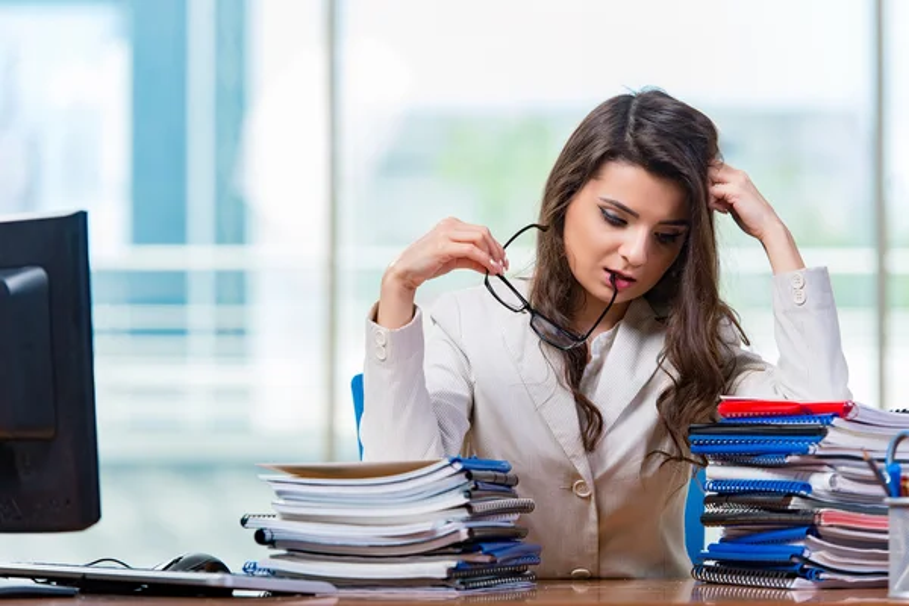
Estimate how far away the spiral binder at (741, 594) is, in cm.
196.1
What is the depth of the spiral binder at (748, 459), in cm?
203.8
